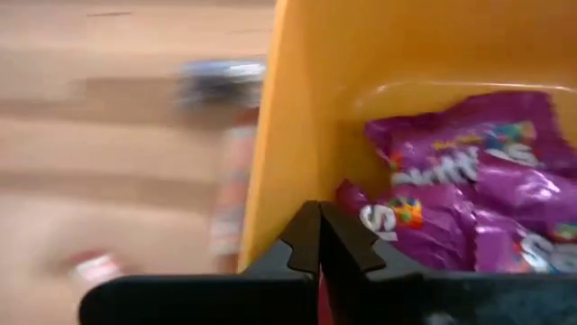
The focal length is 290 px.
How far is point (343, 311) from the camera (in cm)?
7.5
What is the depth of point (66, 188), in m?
0.165
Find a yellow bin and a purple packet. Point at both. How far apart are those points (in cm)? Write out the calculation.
Yellow bin: pixel (373, 59), depth ~ 13.7 cm
Purple packet: pixel (499, 123), depth ~ 12.6 cm
Offset across the image ~ 6.1 cm
Depth offset = 13.7 - 12.6 = 1.1 cm
Straight-line distance = sqrt(offset across the image**2 + depth offset**2) = sqrt(6.1**2 + 1.1**2) = 6.2 cm
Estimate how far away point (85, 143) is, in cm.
16.6
